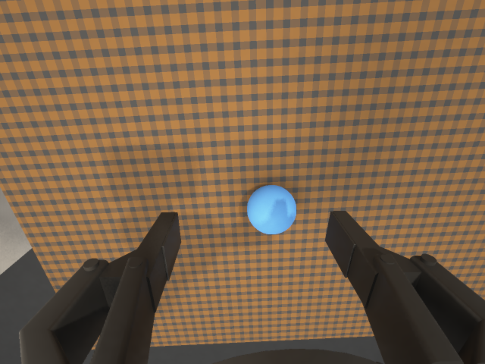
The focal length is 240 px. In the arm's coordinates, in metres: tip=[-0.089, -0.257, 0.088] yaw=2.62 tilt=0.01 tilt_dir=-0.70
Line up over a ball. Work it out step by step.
Ball: at (271, 209)
Where the gripper would land: (247, 162)
Offset right in the image ≈ 0.018 m
Offset up in the image ≈ -0.025 m
Image right, in the arm's axes = (cos(yaw), sin(yaw)) = (cos(2.62), sin(2.62)) = (-0.867, 0.498)
Image up, in the arm's axes = (-sin(yaw), cos(yaw)) = (-0.498, -0.867)
Move = offset right × image right + offset up × image up = 0.018 × (-0.867, 0.498) + (-0.025) × (-0.498, -0.867) = (-0.003, 0.031) m
Goal = tip + move = (-0.089, -0.257) + (-0.003, 0.031) = (-0.092, -0.226) m
Distance to move = √((-0.003)² + 0.031²) = 0.031 m
Already lined up (within 0.02 m)? 0.031 ≥ 0.02, so no
